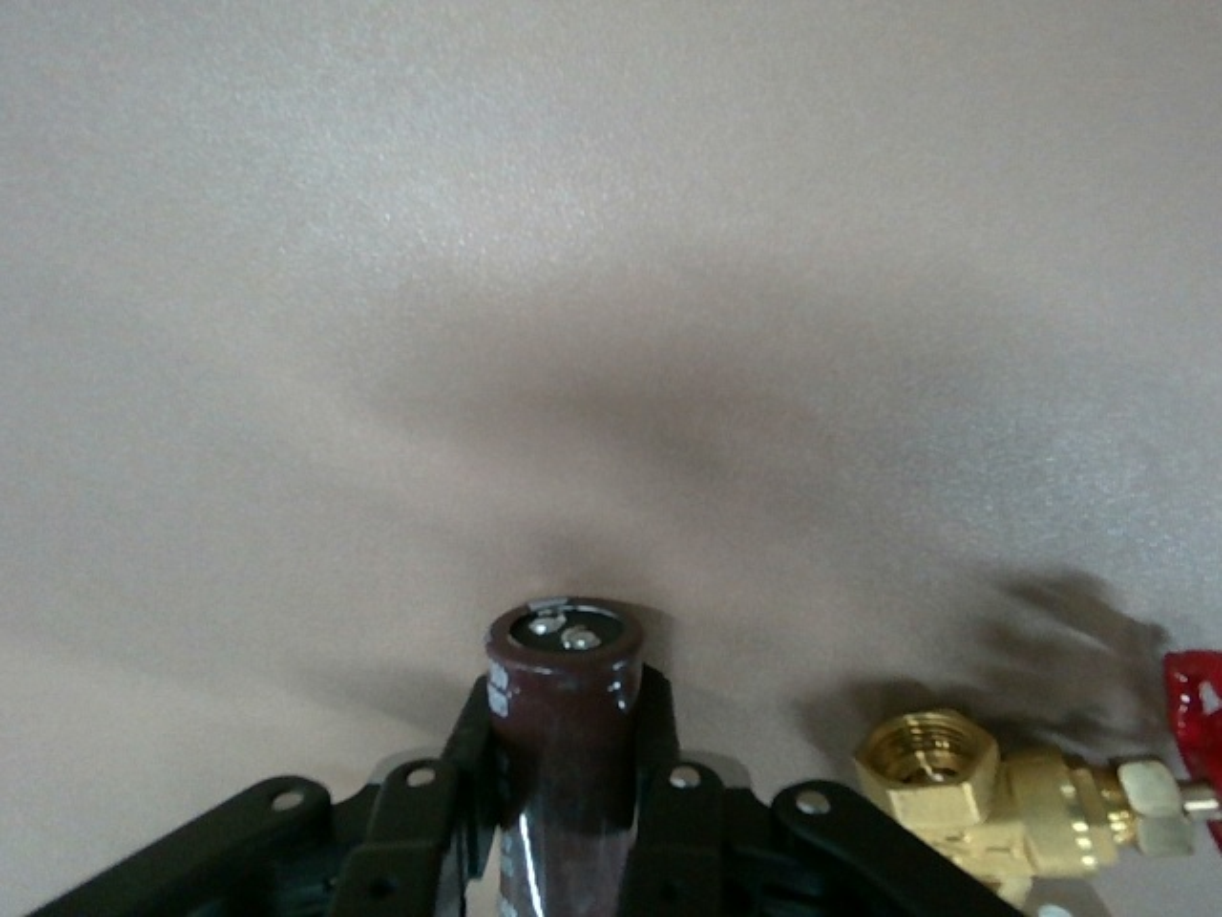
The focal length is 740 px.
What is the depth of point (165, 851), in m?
0.099
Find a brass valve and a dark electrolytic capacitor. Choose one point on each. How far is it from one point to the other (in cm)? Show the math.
Brass valve: at (1033, 812), depth ~ 13.3 cm
Dark electrolytic capacitor: at (562, 654), depth ~ 12.9 cm
Gap across the image ~ 9.0 cm
Depth gap = 13.3 - 12.9 = 0.4 cm
Distance = sqrt(gap across the image**2 + depth gap**2) = sqrt(9.0**2 + 0.4**2) = 9.0 cm
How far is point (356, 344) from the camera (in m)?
0.144
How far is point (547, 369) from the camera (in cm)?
14.3
